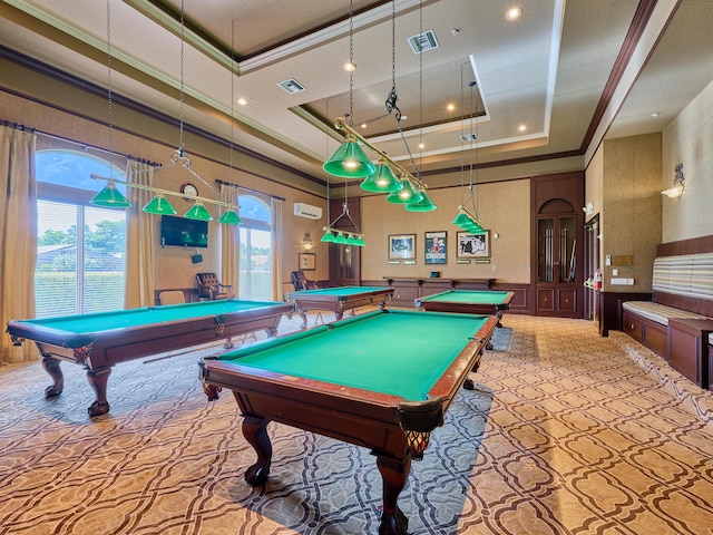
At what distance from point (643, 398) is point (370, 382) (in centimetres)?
327

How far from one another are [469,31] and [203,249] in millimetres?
6004

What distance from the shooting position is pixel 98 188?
17.8 ft

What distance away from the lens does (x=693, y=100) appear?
14.5ft

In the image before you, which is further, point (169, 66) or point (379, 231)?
point (379, 231)

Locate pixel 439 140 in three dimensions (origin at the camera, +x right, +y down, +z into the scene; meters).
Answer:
(1.99, -3.04, 7.98)

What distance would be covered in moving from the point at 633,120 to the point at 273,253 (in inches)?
299

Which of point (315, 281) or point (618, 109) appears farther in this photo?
point (315, 281)

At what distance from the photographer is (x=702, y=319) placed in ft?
12.1

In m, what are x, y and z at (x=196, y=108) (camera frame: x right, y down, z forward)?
(-2.85, -2.83, 5.92)

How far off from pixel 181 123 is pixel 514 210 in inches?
307

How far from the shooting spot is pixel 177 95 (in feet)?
18.2

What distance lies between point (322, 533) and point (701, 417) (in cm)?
324

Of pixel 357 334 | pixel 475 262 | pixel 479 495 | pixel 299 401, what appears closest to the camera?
pixel 299 401

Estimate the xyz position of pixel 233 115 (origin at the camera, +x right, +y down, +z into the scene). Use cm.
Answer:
(-243, -301, 657)

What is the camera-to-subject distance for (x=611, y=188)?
570 centimetres

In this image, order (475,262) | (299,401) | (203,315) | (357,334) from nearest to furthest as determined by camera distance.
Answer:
(299,401) → (357,334) → (203,315) → (475,262)

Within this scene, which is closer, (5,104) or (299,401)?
(299,401)

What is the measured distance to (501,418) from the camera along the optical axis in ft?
9.31

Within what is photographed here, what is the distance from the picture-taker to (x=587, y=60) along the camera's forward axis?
431 centimetres

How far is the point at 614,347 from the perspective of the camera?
5133 millimetres

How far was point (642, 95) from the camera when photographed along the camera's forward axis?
4.32 meters

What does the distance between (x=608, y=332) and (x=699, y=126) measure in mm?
3321
